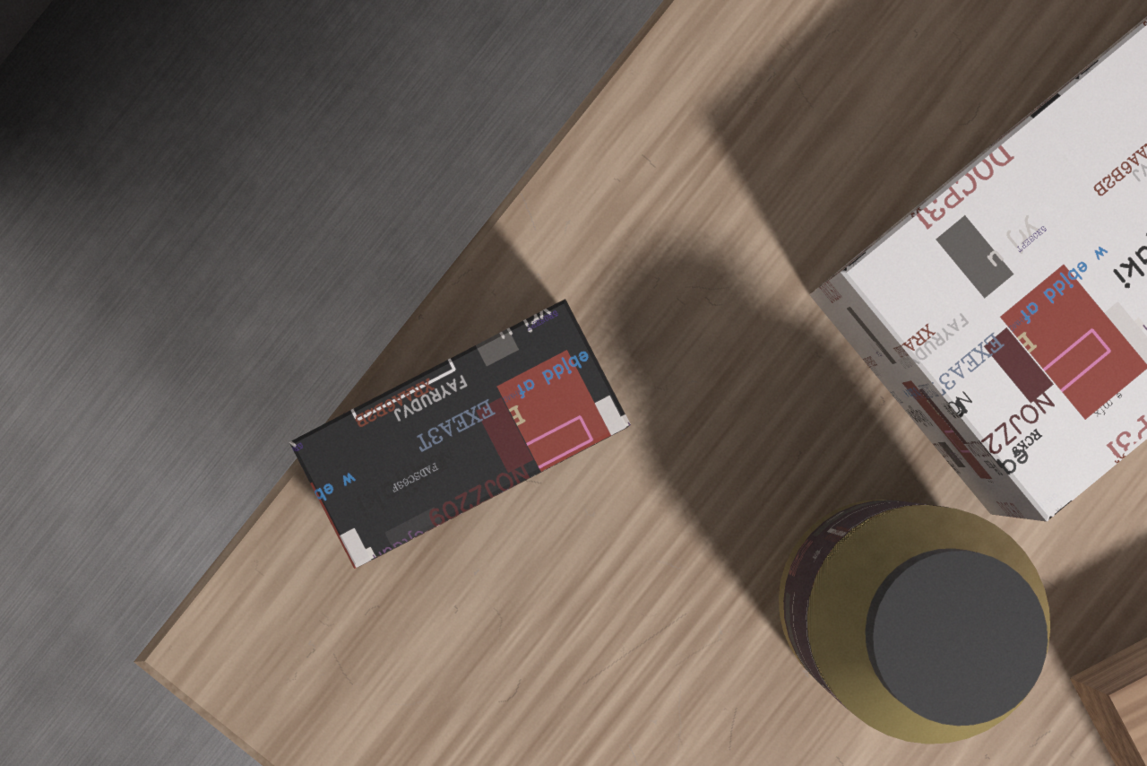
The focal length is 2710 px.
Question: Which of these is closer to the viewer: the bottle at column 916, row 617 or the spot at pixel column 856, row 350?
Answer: The bottle at column 916, row 617.

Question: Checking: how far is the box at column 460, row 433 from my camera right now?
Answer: Around 53.2 centimetres.

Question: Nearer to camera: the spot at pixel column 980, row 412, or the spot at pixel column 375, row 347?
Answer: The spot at pixel column 980, row 412.

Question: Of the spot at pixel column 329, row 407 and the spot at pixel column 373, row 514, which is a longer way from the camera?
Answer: The spot at pixel column 329, row 407.

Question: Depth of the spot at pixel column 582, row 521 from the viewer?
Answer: Around 59.0 centimetres.

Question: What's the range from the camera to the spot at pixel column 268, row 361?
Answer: Around 139.4 centimetres.

